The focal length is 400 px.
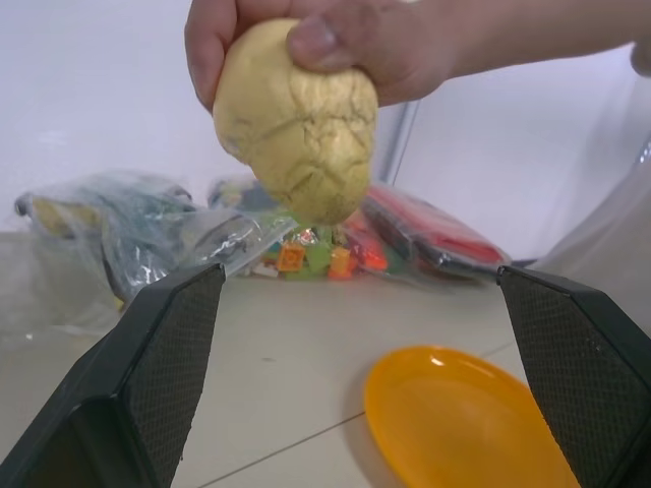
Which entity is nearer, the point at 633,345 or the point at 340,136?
the point at 633,345

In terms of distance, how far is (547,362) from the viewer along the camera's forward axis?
0.270 ft

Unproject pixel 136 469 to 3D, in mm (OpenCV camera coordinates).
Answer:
(-29, 34, 61)

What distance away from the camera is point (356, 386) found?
1.236ft

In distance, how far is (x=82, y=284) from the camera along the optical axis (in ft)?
1.245

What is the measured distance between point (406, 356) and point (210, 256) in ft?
0.735

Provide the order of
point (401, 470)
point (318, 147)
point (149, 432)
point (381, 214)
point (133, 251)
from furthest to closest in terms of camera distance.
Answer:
point (381, 214), point (133, 251), point (401, 470), point (318, 147), point (149, 432)

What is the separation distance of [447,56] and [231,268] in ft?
0.887

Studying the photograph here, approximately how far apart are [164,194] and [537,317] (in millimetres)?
425

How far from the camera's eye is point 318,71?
0.500ft

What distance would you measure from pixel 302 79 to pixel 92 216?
1.094 feet

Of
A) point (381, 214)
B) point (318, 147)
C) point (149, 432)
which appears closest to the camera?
point (149, 432)

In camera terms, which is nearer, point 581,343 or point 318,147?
point 581,343

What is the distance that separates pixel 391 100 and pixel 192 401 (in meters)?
0.166

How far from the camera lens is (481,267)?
610 millimetres

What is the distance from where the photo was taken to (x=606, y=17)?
9.98 inches

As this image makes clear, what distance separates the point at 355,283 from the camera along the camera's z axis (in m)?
0.568

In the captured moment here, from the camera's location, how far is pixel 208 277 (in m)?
0.092

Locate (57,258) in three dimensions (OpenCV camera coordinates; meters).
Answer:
(-0.261, 0.013, 0.390)

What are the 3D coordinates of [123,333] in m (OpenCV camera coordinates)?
(-0.034, 0.015, 0.067)

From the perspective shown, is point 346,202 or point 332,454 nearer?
point 346,202

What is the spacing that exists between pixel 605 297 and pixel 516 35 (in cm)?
21.6

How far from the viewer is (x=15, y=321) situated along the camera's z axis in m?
0.341
